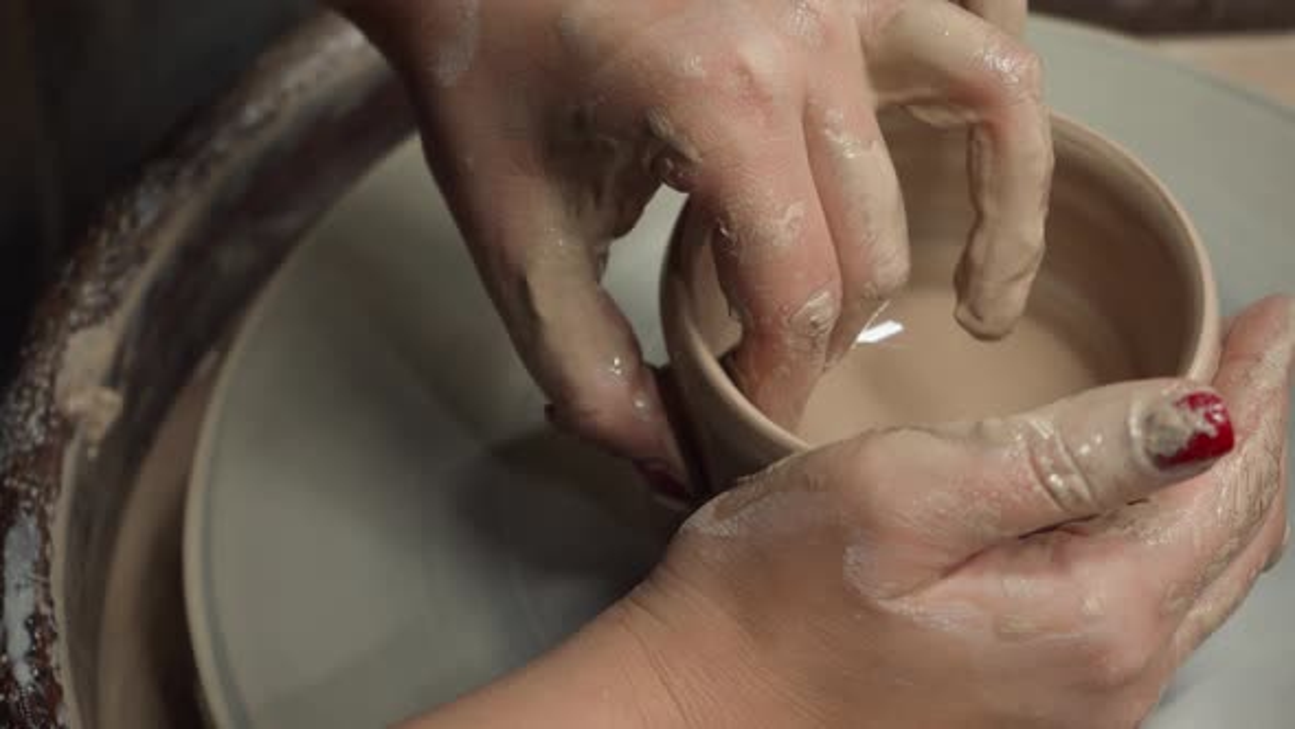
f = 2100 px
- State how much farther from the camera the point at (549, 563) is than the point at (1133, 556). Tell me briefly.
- Roughly 9.6 centimeters.
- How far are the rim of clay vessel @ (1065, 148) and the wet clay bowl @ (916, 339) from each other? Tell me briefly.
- About 7.1 centimeters, straight-line.
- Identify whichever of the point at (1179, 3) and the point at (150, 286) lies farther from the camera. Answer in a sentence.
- The point at (1179, 3) is further.
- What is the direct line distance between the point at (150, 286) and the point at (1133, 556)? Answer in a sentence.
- I'd say 27.7 centimeters.
